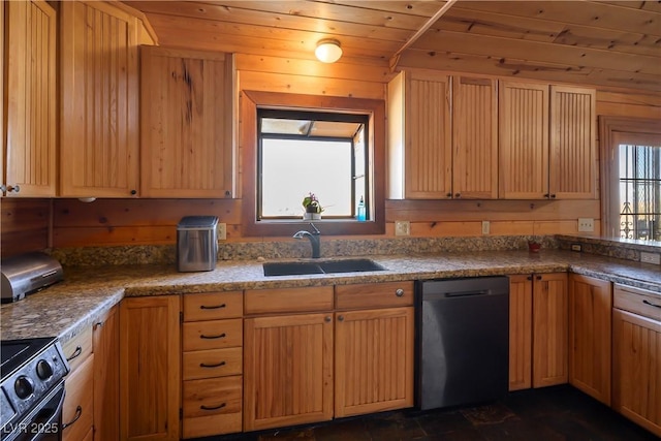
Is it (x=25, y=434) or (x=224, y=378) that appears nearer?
(x=25, y=434)

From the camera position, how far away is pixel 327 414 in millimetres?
1656

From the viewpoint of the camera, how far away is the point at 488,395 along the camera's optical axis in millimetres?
1820

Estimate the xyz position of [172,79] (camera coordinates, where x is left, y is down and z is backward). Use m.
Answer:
(0.89, -0.80, -1.74)

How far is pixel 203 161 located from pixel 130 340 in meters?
0.99

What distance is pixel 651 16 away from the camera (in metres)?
2.11

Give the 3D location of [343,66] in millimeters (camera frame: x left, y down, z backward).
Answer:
(-95, -1135, -2271)

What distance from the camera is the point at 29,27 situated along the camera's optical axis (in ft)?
4.17

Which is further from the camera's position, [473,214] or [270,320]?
[473,214]

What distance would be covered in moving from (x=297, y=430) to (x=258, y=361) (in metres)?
0.48

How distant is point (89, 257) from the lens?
190 cm

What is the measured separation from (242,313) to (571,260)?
215cm

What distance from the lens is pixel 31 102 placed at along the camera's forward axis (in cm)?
130

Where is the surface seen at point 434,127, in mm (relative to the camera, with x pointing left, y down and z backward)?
(-721, -646, -2139)

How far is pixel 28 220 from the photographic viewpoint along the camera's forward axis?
1688 mm

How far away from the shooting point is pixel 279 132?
2.38m

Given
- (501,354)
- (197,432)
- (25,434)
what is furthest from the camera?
(501,354)

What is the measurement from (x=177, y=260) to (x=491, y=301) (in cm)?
182

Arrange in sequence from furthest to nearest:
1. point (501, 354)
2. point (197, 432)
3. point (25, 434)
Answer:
point (501, 354) > point (197, 432) > point (25, 434)

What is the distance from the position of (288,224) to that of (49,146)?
1.33 metres

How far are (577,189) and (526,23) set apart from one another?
1.28 m

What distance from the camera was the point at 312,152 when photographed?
246 cm

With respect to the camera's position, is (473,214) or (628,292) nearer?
(628,292)
